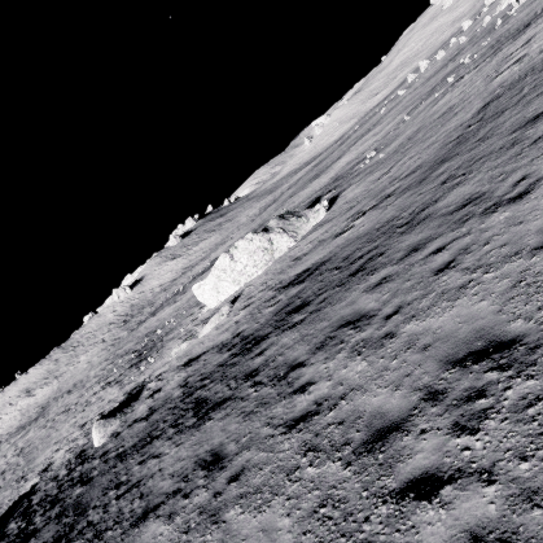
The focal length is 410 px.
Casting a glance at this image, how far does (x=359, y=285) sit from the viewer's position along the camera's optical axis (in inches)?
414

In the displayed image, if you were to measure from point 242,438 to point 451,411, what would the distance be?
472 cm

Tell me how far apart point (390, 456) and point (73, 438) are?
2433cm

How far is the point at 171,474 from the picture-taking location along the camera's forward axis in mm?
9115

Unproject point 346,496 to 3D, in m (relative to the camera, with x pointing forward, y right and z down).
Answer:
(4.67, 0.90, 2.71)

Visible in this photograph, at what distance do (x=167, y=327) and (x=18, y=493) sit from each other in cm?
1504

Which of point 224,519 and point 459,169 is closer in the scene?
point 224,519

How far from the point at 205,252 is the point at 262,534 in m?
73.1

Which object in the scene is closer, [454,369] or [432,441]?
[432,441]

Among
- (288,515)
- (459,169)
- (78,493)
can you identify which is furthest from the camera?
(78,493)

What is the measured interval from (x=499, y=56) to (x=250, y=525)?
27.5m

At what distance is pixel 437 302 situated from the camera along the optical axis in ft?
22.5

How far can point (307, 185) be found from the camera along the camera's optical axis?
48.5 m

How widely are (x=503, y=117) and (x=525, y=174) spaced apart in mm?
5805

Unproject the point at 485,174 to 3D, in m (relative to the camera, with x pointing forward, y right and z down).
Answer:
(10.34, 5.55, -2.50)

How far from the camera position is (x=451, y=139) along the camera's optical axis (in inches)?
640

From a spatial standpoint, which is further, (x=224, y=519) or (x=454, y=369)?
(x=224, y=519)

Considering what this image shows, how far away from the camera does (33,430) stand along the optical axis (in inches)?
1703

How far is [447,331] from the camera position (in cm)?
593

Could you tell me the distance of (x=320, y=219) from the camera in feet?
82.4

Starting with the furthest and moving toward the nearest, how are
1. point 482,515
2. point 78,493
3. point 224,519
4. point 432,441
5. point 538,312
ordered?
point 78,493 → point 224,519 → point 538,312 → point 432,441 → point 482,515

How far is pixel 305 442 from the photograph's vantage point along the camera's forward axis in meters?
6.33

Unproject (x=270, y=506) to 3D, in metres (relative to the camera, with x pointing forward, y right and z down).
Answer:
(5.62, -0.01, 3.31)
